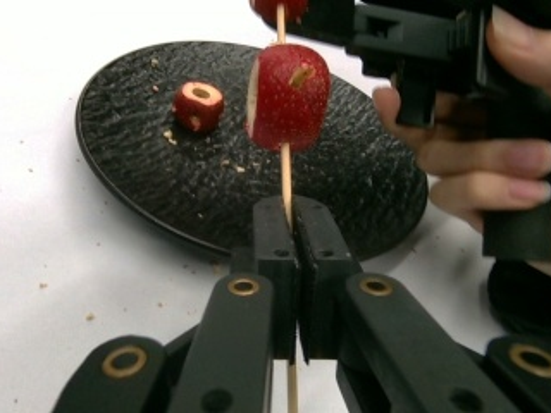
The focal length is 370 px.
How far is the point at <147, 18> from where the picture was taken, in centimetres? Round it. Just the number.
34

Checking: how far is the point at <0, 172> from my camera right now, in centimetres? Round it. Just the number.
17

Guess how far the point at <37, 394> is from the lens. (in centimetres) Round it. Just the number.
12

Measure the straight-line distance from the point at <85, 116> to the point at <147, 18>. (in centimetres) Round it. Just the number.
20

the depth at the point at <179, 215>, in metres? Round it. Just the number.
0.16

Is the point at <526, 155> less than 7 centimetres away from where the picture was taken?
no

